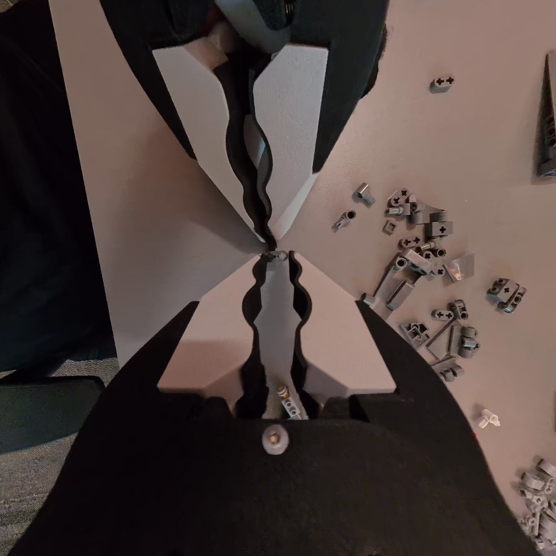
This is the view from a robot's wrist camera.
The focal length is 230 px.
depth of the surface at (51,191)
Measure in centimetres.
Around 17.4 centimetres.
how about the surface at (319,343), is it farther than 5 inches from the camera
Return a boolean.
false
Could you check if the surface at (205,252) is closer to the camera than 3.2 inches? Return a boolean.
false
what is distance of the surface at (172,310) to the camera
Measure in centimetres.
16.7 centimetres.
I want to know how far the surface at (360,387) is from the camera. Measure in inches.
It's 2.5 inches away.
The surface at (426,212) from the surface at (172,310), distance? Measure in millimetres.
Around 199 millimetres.
